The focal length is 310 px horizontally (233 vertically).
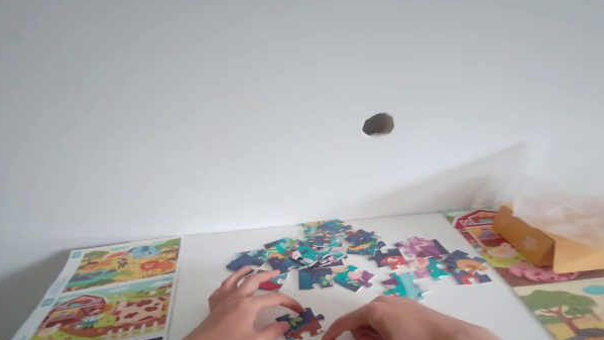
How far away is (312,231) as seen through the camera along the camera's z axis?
51.1cm

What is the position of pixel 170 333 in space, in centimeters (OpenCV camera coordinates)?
(-15.3, 24.6, 32.5)

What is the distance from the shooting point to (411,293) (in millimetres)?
352

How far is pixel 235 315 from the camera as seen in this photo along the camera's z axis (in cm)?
28.2

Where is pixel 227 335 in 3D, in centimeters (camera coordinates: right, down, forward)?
(-7.3, 20.7, 26.6)

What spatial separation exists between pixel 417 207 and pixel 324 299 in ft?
0.929

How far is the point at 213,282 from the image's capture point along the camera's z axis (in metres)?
0.410

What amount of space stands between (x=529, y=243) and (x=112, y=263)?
0.614m

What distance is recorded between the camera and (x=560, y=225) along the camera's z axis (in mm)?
358

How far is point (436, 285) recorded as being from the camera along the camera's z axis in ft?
1.188

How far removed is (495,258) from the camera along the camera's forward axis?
400 millimetres

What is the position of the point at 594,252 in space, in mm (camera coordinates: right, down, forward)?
(369, 134, 352)

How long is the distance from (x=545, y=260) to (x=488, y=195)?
7.11 inches

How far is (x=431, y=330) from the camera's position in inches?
9.22

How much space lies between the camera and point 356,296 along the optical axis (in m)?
0.356
